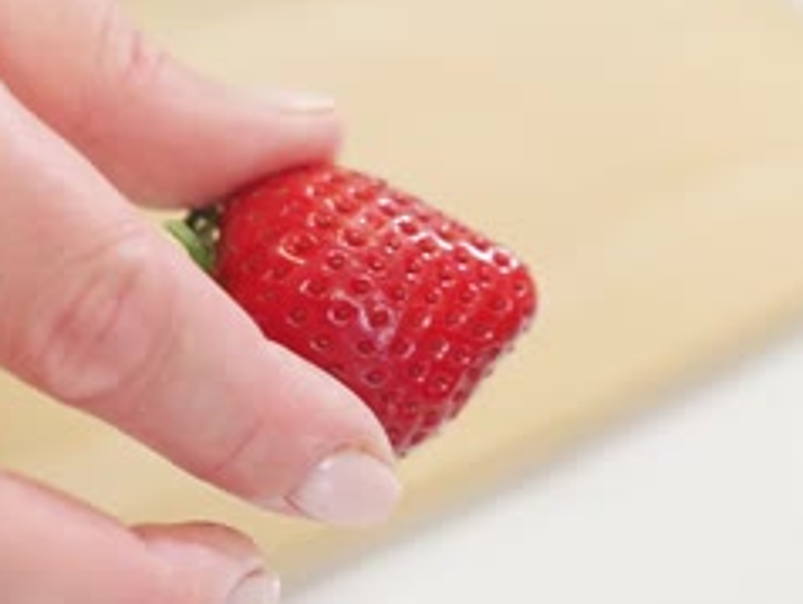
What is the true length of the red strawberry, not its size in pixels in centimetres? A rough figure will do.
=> 3 centimetres
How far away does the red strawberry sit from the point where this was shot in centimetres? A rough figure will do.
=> 30 centimetres
